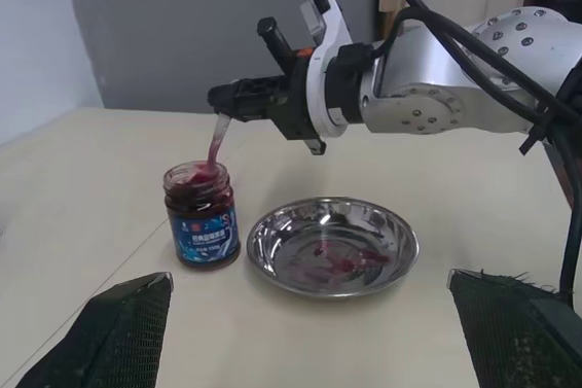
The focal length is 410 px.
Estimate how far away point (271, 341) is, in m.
0.280
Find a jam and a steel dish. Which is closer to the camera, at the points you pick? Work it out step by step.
Jam: pixel (197, 178), depth ≈ 31.3 cm
Steel dish: pixel (332, 245), depth ≈ 36.0 cm
Compare the depths: 31.3 < 36.0
Answer: jam
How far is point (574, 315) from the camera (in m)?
0.069
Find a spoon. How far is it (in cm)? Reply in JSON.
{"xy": [217, 137], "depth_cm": 34.7}
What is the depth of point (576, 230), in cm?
22.4
